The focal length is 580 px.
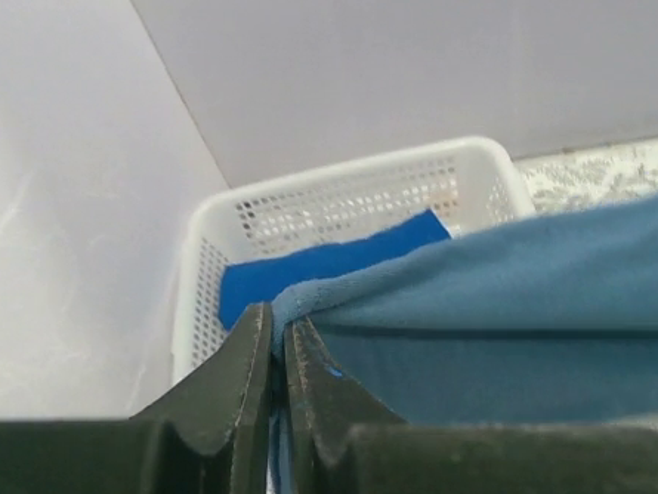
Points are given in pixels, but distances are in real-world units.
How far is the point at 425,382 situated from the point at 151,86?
525 mm

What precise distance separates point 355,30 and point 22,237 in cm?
40.3

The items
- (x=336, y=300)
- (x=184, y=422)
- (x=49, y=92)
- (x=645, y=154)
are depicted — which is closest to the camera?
(x=184, y=422)

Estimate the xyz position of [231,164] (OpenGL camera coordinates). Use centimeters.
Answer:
(-13.0, 10.8, -76.1)

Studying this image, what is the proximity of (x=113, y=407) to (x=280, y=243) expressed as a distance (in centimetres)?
30.7

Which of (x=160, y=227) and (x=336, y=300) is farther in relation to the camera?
(x=160, y=227)

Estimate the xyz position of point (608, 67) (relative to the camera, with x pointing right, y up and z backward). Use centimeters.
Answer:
(30.5, 19.6, -65.7)

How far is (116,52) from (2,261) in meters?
0.266

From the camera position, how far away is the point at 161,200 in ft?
1.935

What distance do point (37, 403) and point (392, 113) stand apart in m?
0.503

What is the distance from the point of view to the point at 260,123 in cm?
71.1

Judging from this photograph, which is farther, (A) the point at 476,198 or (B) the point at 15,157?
(A) the point at 476,198

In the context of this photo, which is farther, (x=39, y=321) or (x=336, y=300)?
(x=39, y=321)

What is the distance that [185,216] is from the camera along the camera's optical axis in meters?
0.639

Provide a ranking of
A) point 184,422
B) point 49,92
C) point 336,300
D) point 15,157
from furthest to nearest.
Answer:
point 49,92 > point 15,157 > point 336,300 > point 184,422

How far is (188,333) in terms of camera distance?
0.555m

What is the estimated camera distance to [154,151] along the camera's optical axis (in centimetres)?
58.6

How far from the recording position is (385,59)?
0.646 m

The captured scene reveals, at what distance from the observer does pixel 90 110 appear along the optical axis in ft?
1.578

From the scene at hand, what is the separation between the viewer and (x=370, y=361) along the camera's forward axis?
167 millimetres

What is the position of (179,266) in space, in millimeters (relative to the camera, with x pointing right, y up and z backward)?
(-159, -21, -606)

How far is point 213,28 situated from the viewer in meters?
0.609

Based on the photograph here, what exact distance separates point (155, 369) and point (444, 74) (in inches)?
17.43
